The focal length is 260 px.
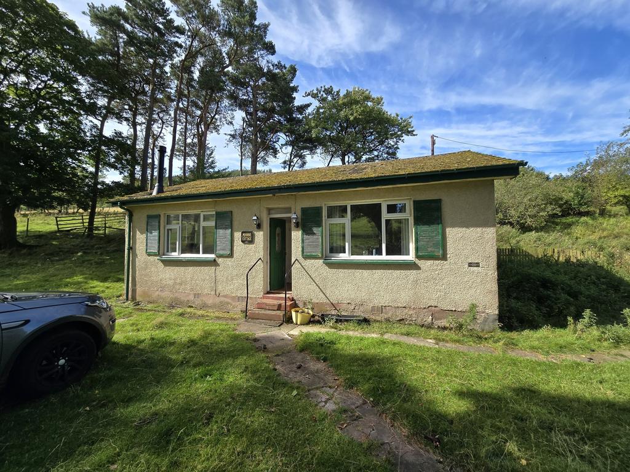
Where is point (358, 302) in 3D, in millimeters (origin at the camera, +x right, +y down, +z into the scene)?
(1003, 1529, 6086)

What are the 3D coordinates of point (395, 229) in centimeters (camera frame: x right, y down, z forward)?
(183, -15, 602)

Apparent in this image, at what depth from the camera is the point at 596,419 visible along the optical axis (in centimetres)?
256

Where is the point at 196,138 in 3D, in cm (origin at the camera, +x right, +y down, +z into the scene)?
(-1085, -894, 2412)

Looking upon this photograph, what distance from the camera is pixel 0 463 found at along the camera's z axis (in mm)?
2115

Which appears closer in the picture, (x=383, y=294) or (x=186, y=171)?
(x=383, y=294)

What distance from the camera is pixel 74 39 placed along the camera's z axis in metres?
14.7

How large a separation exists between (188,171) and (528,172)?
110ft

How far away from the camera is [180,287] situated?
768cm

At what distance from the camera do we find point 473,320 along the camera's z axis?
523cm

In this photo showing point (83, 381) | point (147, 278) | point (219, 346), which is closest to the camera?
point (83, 381)

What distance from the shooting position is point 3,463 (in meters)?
2.11

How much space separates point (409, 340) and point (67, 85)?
21.0m

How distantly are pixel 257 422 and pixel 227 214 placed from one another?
5557 millimetres

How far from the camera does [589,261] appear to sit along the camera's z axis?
9.22 metres

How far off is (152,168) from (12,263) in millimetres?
17401

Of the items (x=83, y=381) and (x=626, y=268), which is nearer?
(x=83, y=381)

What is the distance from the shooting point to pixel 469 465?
208 centimetres

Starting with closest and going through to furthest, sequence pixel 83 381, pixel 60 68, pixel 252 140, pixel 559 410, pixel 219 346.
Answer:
pixel 559 410
pixel 83 381
pixel 219 346
pixel 60 68
pixel 252 140

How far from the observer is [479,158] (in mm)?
5766

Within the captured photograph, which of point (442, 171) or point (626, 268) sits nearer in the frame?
point (442, 171)

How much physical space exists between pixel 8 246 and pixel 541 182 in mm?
34816

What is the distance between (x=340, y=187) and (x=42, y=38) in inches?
743
